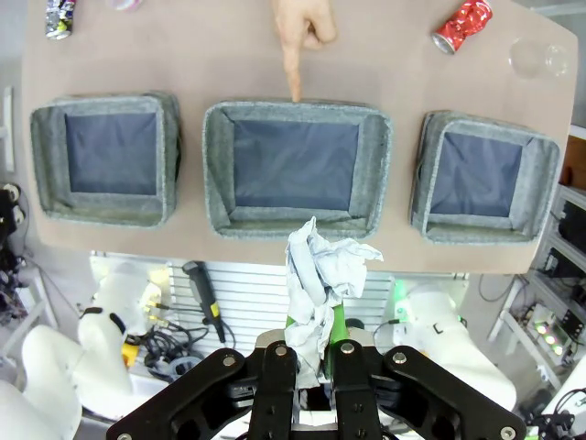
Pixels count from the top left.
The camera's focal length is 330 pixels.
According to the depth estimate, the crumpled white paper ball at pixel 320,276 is 13cm from the camera.
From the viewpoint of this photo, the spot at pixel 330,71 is 51cm away.
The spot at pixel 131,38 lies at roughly 47cm from the camera.
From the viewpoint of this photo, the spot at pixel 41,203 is 51cm away.
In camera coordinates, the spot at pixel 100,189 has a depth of 58cm.
